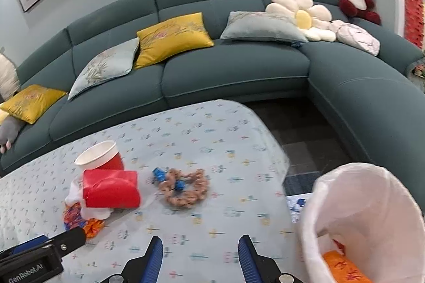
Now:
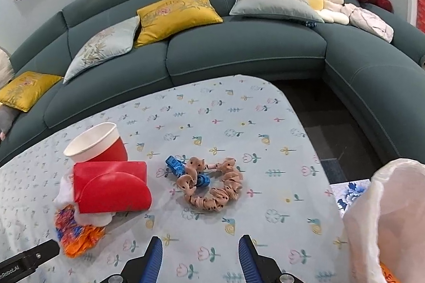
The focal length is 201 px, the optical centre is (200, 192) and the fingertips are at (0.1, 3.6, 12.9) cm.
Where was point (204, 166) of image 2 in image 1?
[180, 175]
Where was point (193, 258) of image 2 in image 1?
[169, 242]
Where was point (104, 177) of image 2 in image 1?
[106, 181]
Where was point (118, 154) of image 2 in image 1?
[117, 165]
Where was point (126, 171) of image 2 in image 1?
[123, 178]
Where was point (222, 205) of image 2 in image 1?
[191, 203]
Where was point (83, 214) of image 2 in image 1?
[89, 209]
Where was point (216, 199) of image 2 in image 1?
[187, 198]
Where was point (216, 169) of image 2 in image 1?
[190, 177]
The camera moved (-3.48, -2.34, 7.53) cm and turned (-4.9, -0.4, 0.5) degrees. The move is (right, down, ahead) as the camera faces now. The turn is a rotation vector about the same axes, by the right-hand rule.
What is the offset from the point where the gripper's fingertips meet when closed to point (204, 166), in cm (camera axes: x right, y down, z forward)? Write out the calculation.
Same point in image 1: (180, 175)
Lens distortion: small
Without the rotation = (180, 175) rotated by (4.9, 0.4, -0.5) degrees = (181, 158)
Disparity in x = 181 - 204 = -23 px
Pixels from centre = 181 - 200 = -19 px
Depth = (focal length · move right - pixels from centre · move ahead) / disparity = (201 · (-3.48) - (-19) · 7.53) / (-23) = (-699.48 - (-143.07)) / (-23) = -556.41 / (-23) = 24.2 cm
Right of the camera = (x - centre x) · depth / focal length = (204 - 200) · 24.2 / 201 = 0.5 cm
Down from the camera = (y - centre y) · depth / focal length = (166 - 192) · 24.2 / 201 = -3.1 cm
Offset = (right, down, depth) - fingertips = (0.5, -3.1, 24.2) - (0.1, 3.6, 12.9) = (0.4, -6.7, 11.3) cm
Between the fingers? no
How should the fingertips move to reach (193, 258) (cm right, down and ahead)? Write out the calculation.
Same point in image 1: (169, 242)
Lens distortion: small
Without the rotation = (169, 242) rotated by (4.9, 0.4, -0.5) degrees = (171, 224)
Disparity in y = 224 - 258 = -34 px
Pixels from centre = 224 - 192 = 32 px
Depth = (focal length · move down - pixels from centre · move ahead) / disparity = (201 · (-2.34) - 32 · 7.53) / (-34) = (-470.34 - 240.96) / (-34) = -711.3 / (-34) = 20.9 cm
Right of the camera ≈ -0.7 cm
Down from the camera ≈ 7.1 cm
Offset = (right, down, depth) - fingertips = (-0.7, 7.1, 20.9) - (0.1, 3.6, 12.9) = (-0.8, 3.5, 8.0) cm
Between the fingers? no
